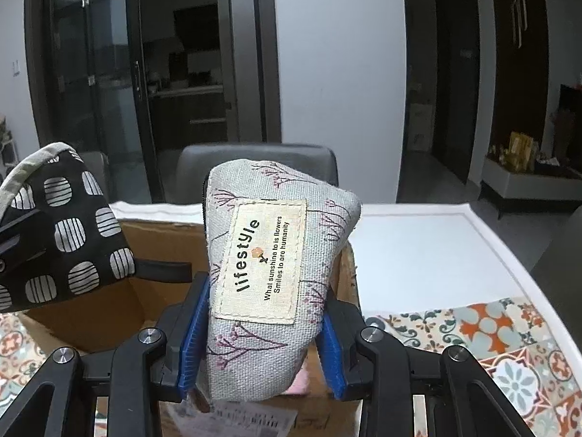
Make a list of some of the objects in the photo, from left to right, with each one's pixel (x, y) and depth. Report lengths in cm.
1. dark gray chair: [97, 162]; 70.5 cm
2. dark gray chair: [195, 162]; 67.0 cm

